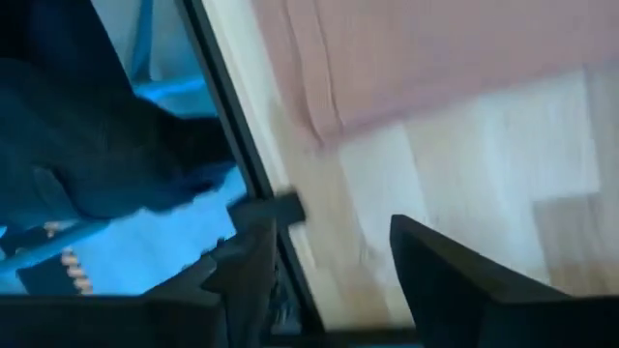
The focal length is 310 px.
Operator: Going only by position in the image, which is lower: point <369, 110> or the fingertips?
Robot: The fingertips.
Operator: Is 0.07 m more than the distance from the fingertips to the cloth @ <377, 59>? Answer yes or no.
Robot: No.
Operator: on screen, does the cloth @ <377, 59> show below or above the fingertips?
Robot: Above.
